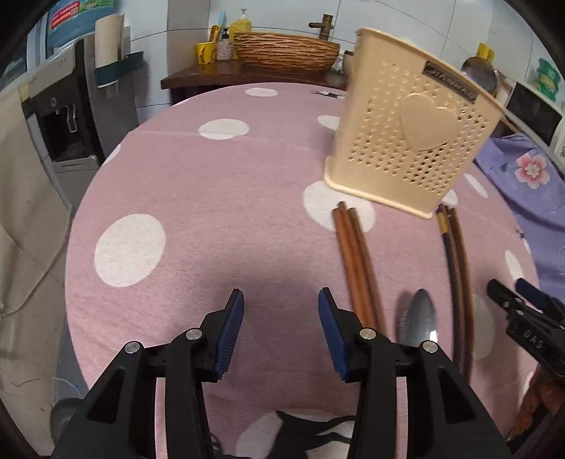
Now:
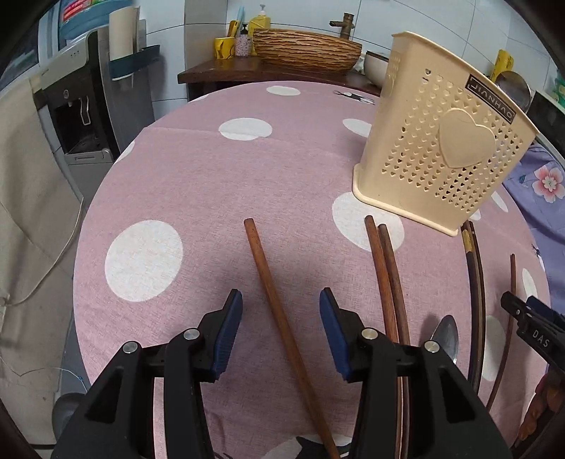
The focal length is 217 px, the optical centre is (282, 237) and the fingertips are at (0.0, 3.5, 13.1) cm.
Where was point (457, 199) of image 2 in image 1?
[426, 182]
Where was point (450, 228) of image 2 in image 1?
[423, 211]
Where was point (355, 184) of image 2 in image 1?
[326, 173]
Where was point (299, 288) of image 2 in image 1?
[273, 268]
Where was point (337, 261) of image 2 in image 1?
[307, 242]
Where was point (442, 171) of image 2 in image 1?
[408, 154]
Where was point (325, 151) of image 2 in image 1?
[298, 145]
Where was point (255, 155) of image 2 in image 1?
[233, 152]
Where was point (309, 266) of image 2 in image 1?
[281, 247]
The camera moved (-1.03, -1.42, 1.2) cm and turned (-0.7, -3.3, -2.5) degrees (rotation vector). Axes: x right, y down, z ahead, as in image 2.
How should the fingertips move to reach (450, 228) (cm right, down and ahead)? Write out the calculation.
In image 1: (423, 211)
Lens distortion: too large to triangulate
Estimated depth ≈ 18.0 cm
Right of the camera ≈ 18.0 cm
Down from the camera ≈ -1.0 cm
Offset = (right, down, depth) − fingertips = (18.0, -1.0, 18.0) − (0.0, 3.5, 13.1) = (18.0, -4.5, 4.9) cm
Between the fingers? no
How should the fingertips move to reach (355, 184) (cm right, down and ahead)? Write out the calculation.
In image 1: (326, 173)
Lens distortion: too large to triangulate
Estimated depth ≈ 19.8 cm
Right of the camera ≈ 7.2 cm
Down from the camera ≈ -5.2 cm
Offset = (right, down, depth) − fingertips = (7.2, -5.2, 19.8) − (0.0, 3.5, 13.1) = (7.2, -8.7, 6.7) cm
Between the fingers? no
